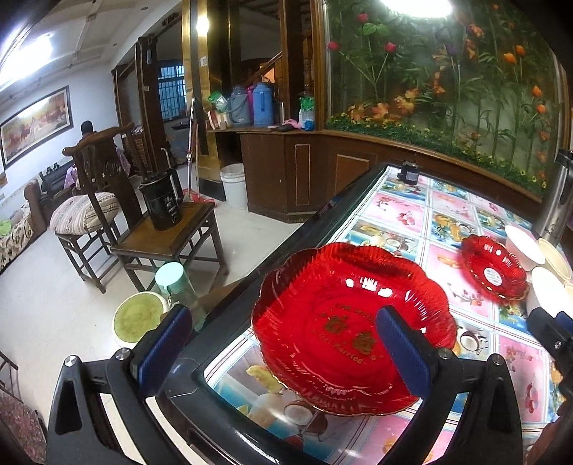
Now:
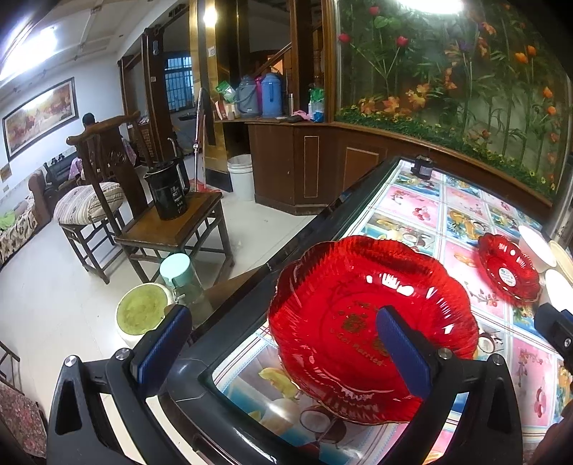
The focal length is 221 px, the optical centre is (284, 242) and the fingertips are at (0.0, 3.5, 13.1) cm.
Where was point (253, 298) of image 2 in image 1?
[241, 302]
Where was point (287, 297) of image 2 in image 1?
[271, 301]
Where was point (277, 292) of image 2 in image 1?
[261, 296]
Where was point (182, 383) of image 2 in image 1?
[176, 381]
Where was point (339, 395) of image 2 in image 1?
[320, 390]
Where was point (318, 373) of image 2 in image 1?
[300, 370]
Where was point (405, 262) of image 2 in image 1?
[385, 266]
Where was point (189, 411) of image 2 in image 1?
[184, 407]
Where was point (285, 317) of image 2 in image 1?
[268, 319]
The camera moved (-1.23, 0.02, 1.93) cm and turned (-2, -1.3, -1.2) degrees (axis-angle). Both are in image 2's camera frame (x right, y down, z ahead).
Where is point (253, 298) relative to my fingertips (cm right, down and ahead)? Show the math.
Same point in image 1: (241, 302)
Lens distortion: small
Without the rotation = (241, 302) rotated by (2, 1.3, 1.2) degrees = (245, 293)
Disparity in x = 245 − 253 = -8 px, too small to triangulate
Depth by eye ≈ 24.0 cm
Right of the camera ≈ -3.5 cm
Down from the camera ≈ 6.2 cm
From the fingertips = (right, down, depth) − fingertips = (-3.5, 6.2, 24.0) − (0.0, 3.5, 13.1) = (-3.5, 2.7, 10.9) cm
If I closed now, would that point be between the fingertips? no
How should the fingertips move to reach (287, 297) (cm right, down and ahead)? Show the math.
Same point in image 1: (271, 301)
Lens distortion: too large to triangulate
Depth by eye ≈ 21.4 cm
Right of the camera ≈ 0.4 cm
Down from the camera ≈ 5.5 cm
From the fingertips = (right, down, depth) − fingertips = (0.4, 5.5, 21.4) − (0.0, 3.5, 13.1) = (0.4, 2.0, 8.3) cm
If I closed now, would that point be between the fingertips? no
